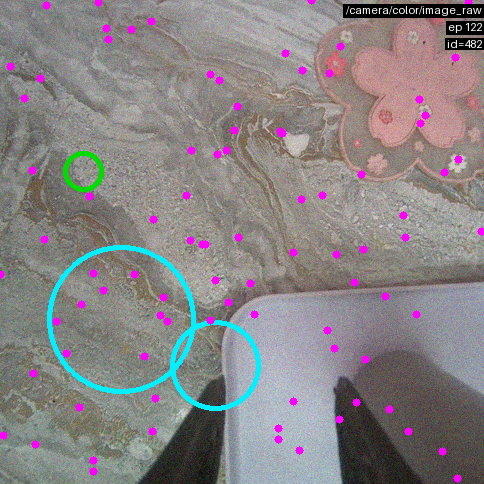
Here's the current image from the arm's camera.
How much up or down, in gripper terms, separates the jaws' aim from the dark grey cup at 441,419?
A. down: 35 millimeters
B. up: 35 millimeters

A.

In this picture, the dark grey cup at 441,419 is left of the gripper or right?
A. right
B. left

A.

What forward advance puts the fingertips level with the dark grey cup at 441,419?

12 millimeters.

